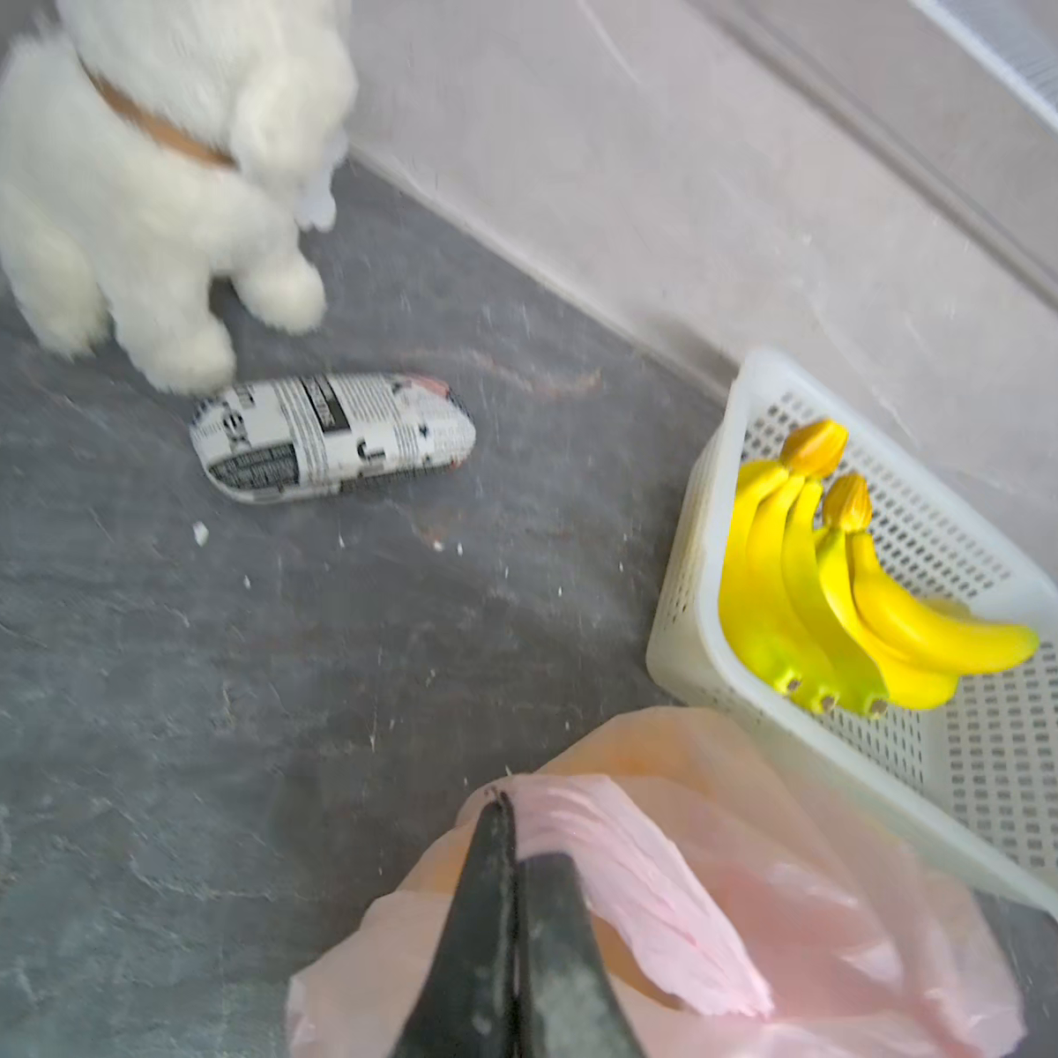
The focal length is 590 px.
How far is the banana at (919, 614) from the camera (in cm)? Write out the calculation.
Real size ≈ 13.0 cm
Opposite edges: (852, 575), (1011, 668)
Size in the image = √((1011 − 852)² + (668 − 575)²) = 184 px
Distance from the camera = focal length × real size ÷ size in the image = 590 × 13.0 ÷ 184 = 41.7 cm
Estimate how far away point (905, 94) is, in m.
0.399
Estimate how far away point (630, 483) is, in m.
0.468
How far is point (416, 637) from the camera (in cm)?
33.6
